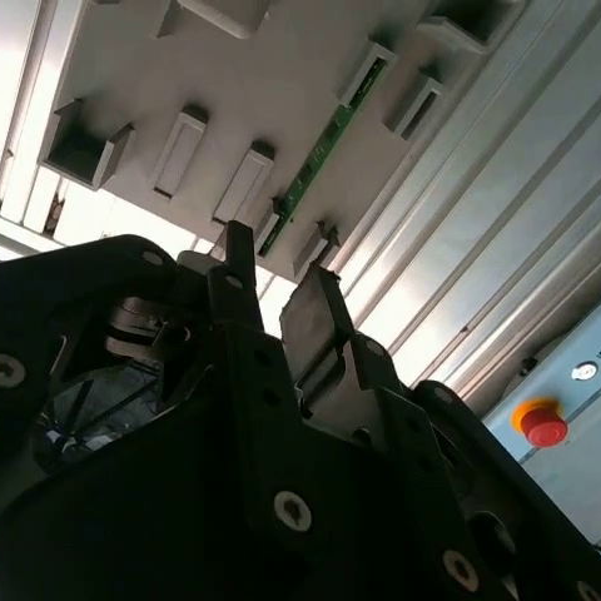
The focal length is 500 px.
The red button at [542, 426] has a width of 1.1 in.
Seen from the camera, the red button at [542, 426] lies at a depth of 14.0 in.
